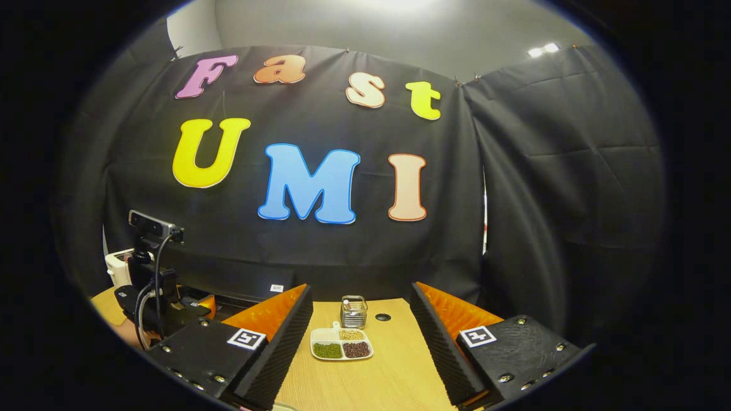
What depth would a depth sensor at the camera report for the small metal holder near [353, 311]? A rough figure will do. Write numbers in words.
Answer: fifty-three centimetres
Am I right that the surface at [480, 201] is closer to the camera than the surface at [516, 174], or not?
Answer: no
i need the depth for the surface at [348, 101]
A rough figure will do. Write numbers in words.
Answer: seventy-six centimetres
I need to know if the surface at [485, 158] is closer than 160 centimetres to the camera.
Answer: yes
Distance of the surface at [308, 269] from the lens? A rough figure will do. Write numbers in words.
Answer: sixty-seven centimetres
